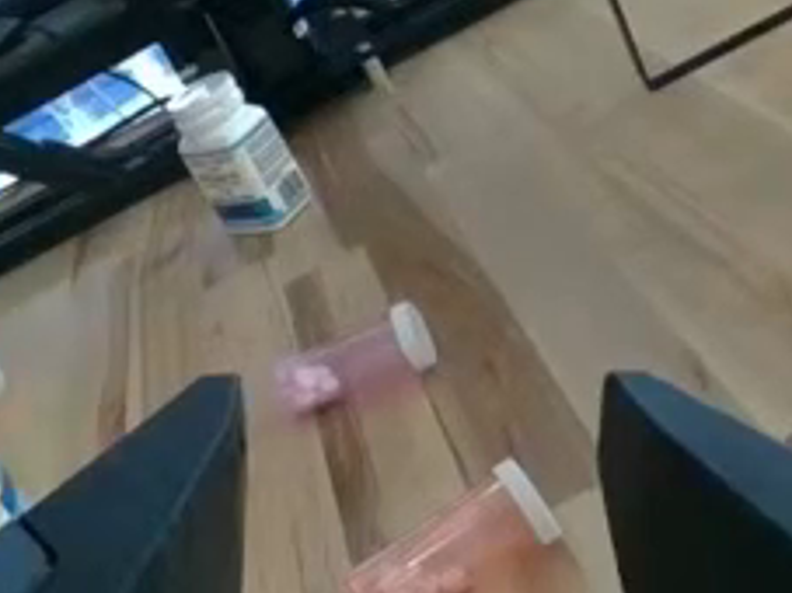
the small white bottle seen at column 235, row 155 - width ... 0.050 m.
the small white bottle seen at column 235, row 155 tip-to-tip length ... 0.087 m.
estimated depth of the round white cap seen at column 507, row 472 ... 0.338 m.
